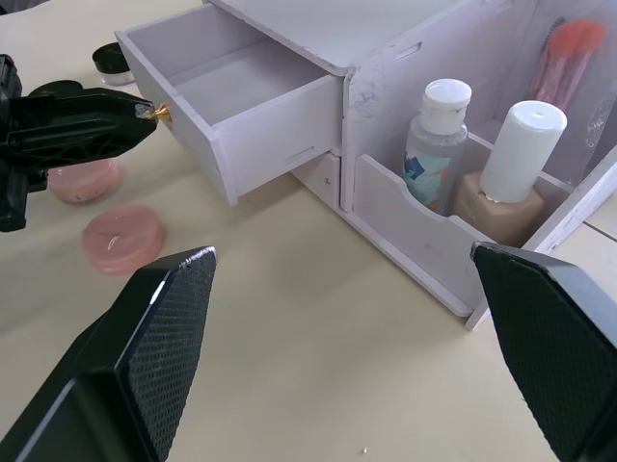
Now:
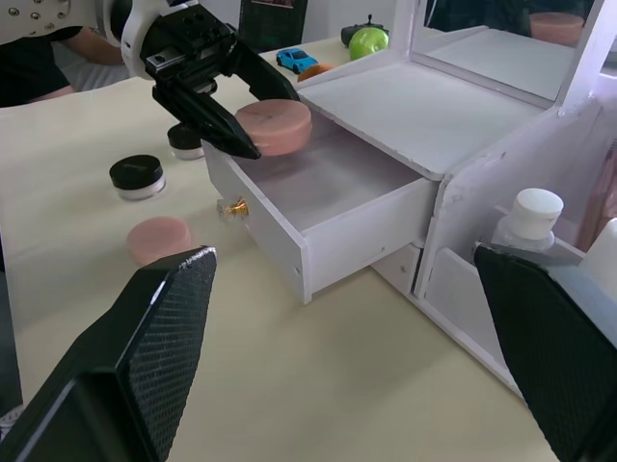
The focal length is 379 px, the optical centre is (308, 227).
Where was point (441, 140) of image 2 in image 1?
[353, 32]
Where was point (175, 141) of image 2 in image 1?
[103, 66]
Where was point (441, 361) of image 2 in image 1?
[365, 270]
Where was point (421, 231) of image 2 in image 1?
[337, 137]
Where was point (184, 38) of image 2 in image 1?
out of view
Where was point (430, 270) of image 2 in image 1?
[351, 180]
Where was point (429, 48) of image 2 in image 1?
out of view
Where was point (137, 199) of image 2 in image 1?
hidden
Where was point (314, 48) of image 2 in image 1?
out of view
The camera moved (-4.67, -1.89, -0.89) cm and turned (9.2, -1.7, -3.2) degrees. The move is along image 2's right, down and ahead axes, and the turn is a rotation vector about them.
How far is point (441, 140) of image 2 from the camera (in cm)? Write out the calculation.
Match in image 1: (353, 32)
Lens distortion: small
Corrected for the turn = (353, 32) rotated by (-9.2, 1.7, 3.2) degrees = (370, 106)
Disparity in x = 370 - 441 = -71 px
Pixels from centre = 370 - 308 = 62 px
Depth = (focal length * move right - pixels from centre * move ahead) / disparity = (379 * (-4.67) - 62 * (-0.89)) / (-71) = (-1769.93 - (-55.18)) / (-71) = -1714.75 / (-71) = 24.2 cm
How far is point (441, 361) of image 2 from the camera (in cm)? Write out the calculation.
Match in image 1: (365, 270)
Lens distortion: small
Corrected for the turn = (365, 270) rotated by (-9.2, 1.7, 3.2) degrees = (374, 337)
Disparity in x = 374 - 441 = -67 px
Pixels from centre = 374 - 308 = 66 px
Depth = (focal length * move right - pixels from centre * move ahead) / disparity = (379 * (-4.67) - 66 * (-0.89)) / (-67) = (-1769.93 - (-58.74)) / (-67) = -1711.19 / (-67) = 25.5 cm
